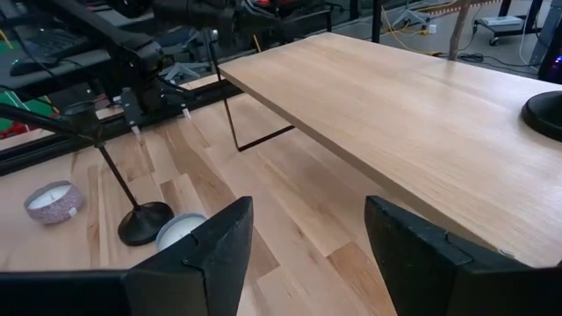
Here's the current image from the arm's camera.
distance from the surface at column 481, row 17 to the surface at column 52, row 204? 417.8 cm.
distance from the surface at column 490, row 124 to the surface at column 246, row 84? 24.1 cm.
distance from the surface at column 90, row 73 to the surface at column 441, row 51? 312.9 cm.
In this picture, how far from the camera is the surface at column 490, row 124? 20.8 cm.
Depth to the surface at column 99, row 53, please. 92.4 cm.
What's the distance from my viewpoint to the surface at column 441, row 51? 292.6 cm.
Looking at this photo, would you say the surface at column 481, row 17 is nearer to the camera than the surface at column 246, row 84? No.
